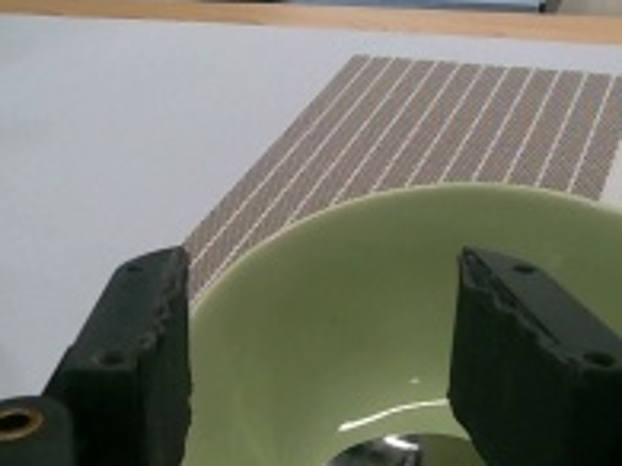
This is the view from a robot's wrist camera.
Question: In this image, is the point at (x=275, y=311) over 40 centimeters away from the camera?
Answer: No

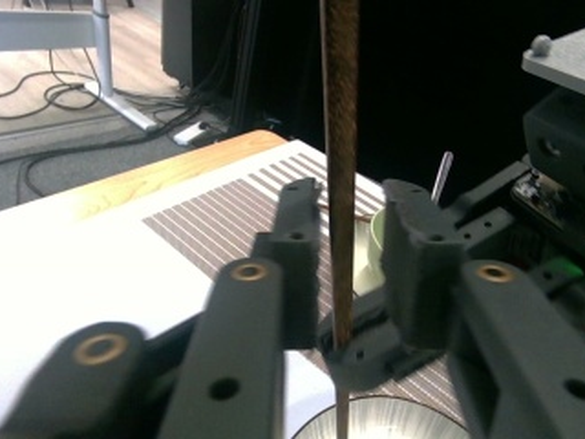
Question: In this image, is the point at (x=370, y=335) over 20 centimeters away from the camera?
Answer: No

